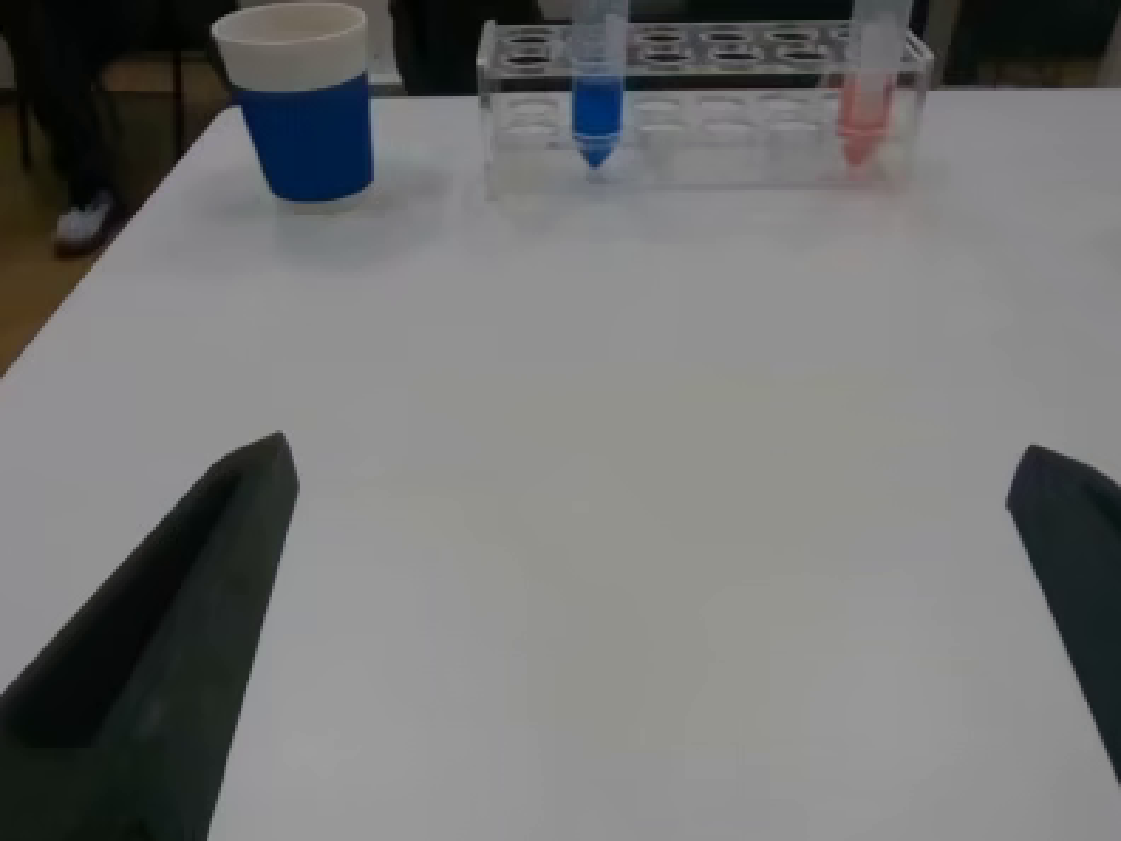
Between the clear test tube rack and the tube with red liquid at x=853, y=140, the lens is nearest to the tube with red liquid.
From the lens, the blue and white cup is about 0.444 m away.
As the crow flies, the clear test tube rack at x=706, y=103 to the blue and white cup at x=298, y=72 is 0.273 m.
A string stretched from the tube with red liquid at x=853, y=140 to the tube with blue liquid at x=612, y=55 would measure 0.143 m.
